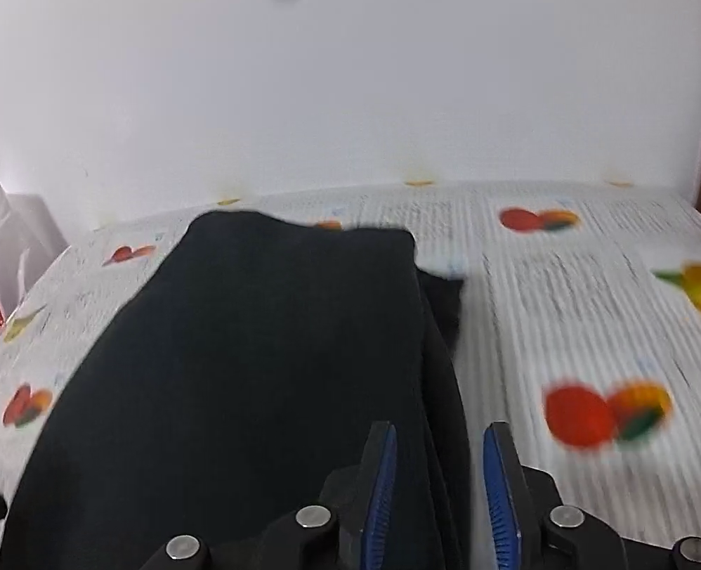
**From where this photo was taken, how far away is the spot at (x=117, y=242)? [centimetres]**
54.5 cm.

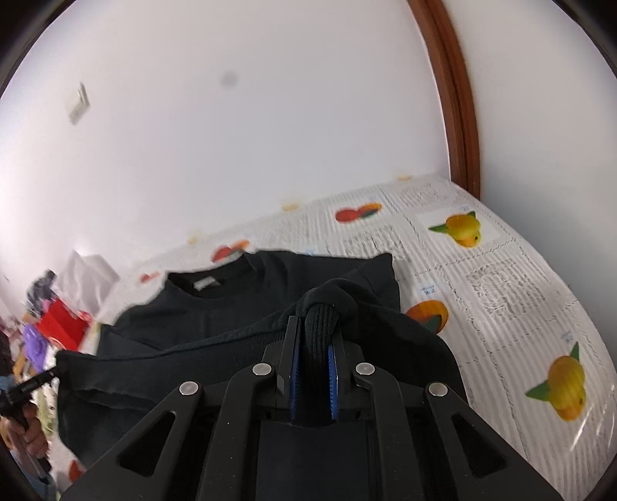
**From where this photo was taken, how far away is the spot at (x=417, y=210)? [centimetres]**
35.0 cm.

